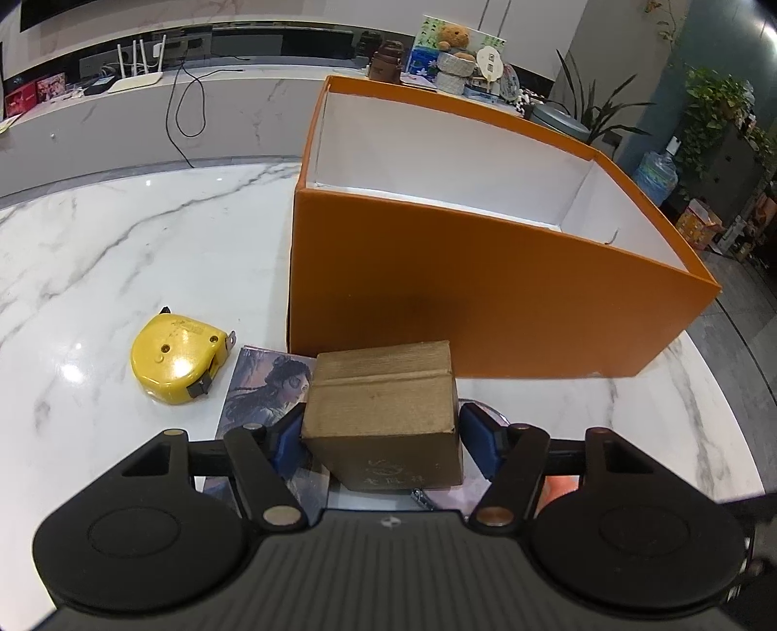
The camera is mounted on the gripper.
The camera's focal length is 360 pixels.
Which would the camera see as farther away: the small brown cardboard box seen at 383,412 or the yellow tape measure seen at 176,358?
The yellow tape measure

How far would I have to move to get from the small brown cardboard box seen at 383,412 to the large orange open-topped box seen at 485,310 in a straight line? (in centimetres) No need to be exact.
8 cm

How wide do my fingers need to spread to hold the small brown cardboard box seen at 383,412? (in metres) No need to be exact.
0.06 m

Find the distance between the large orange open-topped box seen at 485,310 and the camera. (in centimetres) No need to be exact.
18 cm

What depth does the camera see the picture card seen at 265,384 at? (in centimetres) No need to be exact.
17 cm

